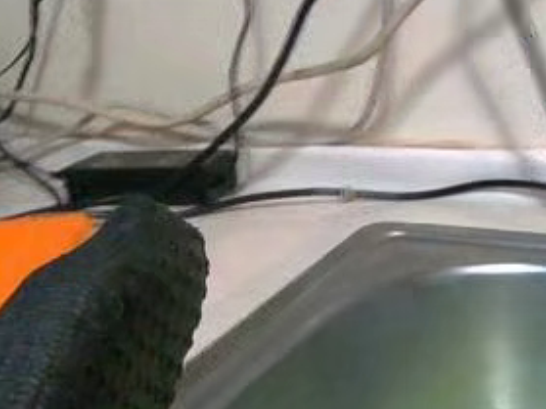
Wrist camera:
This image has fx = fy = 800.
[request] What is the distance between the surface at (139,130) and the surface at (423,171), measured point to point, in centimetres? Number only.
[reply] 26.1
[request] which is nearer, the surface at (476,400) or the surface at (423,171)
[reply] surface at (476,400)
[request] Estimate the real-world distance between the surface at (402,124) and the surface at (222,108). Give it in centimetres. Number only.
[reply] 15.1
